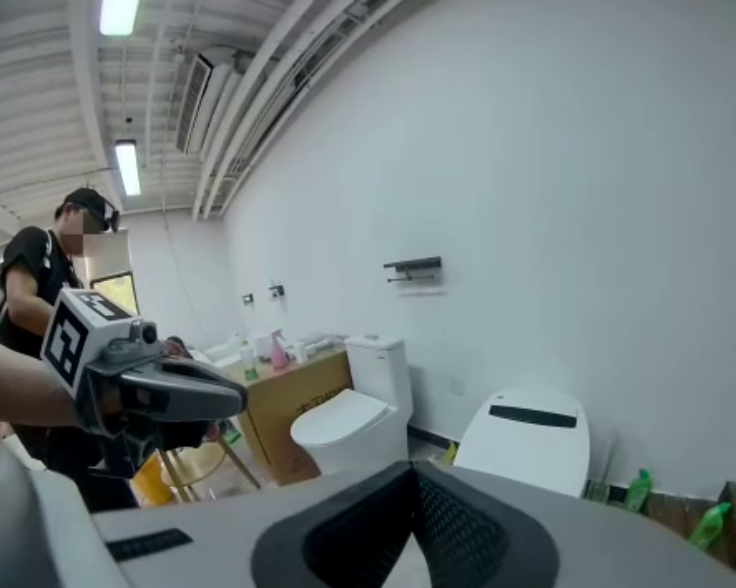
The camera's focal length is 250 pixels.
the spot at pixel (630, 249) range from camera - 55cm
the spot at pixel (396, 442) range from camera - 114cm
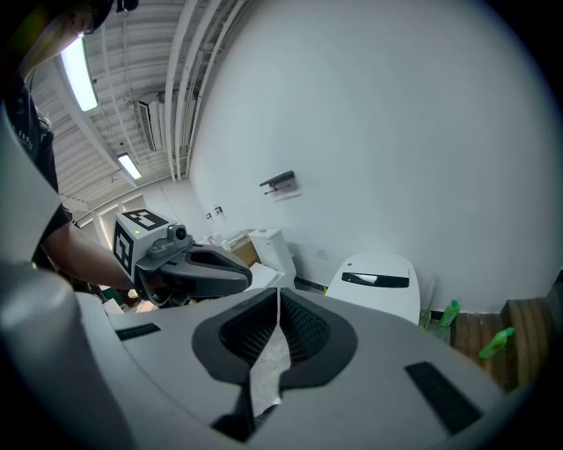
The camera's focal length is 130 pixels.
the spot at pixel (321, 256) range from camera - 99cm
the spot at pixel (230, 246) range from camera - 123cm
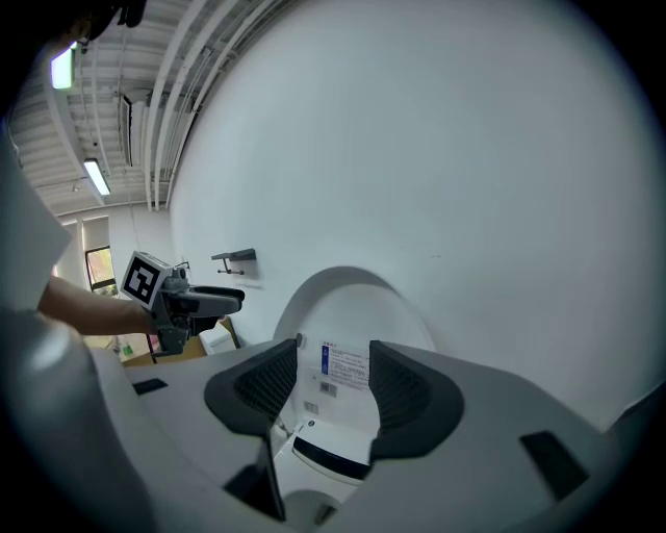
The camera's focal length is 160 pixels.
the spot at pixel (379, 309) range from camera - 29cm
the spot at pixel (323, 377) range from camera - 35cm
